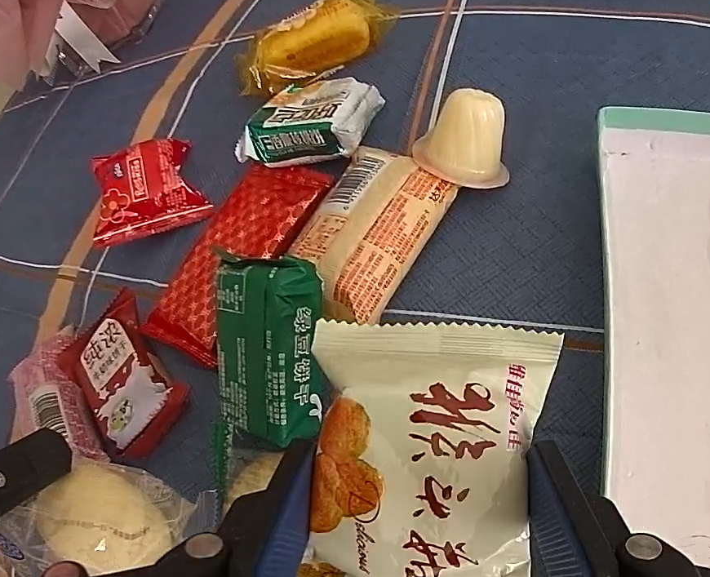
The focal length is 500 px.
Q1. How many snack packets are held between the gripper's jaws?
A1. One

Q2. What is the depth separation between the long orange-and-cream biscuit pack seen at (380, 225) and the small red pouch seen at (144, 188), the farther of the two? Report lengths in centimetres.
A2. 6.1

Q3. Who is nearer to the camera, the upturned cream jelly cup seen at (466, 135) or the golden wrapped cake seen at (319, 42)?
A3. upturned cream jelly cup

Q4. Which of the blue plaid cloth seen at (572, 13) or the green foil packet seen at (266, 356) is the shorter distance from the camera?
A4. green foil packet

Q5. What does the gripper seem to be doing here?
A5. Picking up packaged snacks

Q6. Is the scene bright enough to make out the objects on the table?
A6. Yes, it's well lit

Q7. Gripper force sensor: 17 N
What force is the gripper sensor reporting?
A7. The gripper force sensor reads 17 N.

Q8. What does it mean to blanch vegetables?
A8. Boil briefly, then cool in ice water

